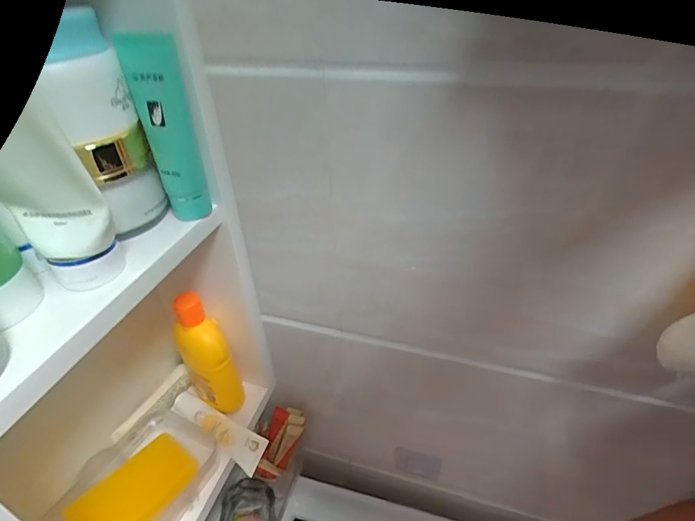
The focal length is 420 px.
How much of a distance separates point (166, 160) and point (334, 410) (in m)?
0.46

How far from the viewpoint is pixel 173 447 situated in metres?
0.37

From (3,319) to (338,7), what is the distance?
0.953 feet

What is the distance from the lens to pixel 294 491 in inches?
27.31

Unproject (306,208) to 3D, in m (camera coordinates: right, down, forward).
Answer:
(-0.040, -0.051, 0.414)

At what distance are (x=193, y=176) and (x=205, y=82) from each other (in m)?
0.06

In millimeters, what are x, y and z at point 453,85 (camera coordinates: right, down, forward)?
(79, -131, 316)

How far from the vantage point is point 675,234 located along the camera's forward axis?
0.32 metres

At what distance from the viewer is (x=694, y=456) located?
1.455 ft

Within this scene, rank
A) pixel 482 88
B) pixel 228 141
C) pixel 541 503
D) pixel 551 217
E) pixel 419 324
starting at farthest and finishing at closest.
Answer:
1. pixel 541 503
2. pixel 419 324
3. pixel 228 141
4. pixel 551 217
5. pixel 482 88

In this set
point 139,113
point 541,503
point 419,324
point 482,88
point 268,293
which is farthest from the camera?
point 541,503

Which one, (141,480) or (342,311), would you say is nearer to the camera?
(141,480)

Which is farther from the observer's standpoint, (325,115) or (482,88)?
(325,115)

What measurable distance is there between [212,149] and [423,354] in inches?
12.71

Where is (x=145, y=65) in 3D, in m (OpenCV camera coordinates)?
(-0.120, -0.116, 0.251)

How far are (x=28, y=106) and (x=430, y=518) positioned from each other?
121.7 cm

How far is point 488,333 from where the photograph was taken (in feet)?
1.43

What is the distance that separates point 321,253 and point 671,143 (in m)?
0.30

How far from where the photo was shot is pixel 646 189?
309mm

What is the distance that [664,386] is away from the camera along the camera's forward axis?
1.333ft

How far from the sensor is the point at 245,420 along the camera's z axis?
18.21 inches

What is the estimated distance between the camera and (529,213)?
35.2 centimetres
